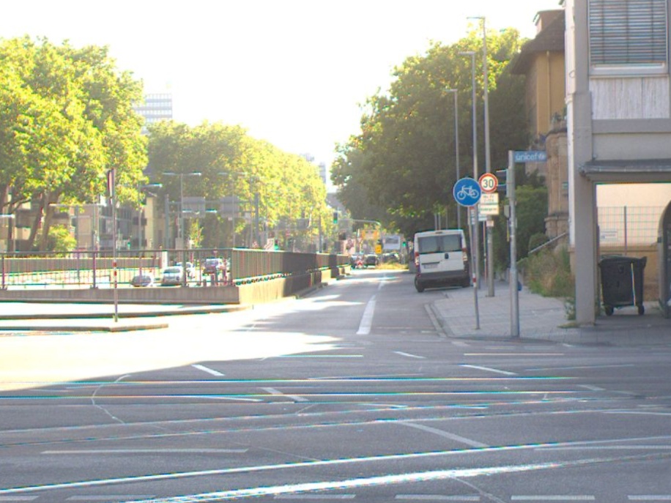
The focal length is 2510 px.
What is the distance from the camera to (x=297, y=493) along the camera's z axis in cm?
1552

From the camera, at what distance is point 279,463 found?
17905 millimetres

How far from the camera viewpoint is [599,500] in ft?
49.7

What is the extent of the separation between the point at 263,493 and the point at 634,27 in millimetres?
34952

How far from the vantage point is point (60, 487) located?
1614cm

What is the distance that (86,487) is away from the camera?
16.3 m

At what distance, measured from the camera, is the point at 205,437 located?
2046 centimetres

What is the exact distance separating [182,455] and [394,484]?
2.94m

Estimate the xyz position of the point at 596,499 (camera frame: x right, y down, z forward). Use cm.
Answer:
(157, 148, 1500)

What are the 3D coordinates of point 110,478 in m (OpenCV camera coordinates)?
(-1.50, 1.50, 16.74)

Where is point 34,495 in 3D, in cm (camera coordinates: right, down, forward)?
(-189, 152, 1573)

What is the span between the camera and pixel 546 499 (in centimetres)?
1495

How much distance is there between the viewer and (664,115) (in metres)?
49.5

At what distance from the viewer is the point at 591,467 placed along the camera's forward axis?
678 inches

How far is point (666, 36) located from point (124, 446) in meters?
31.4
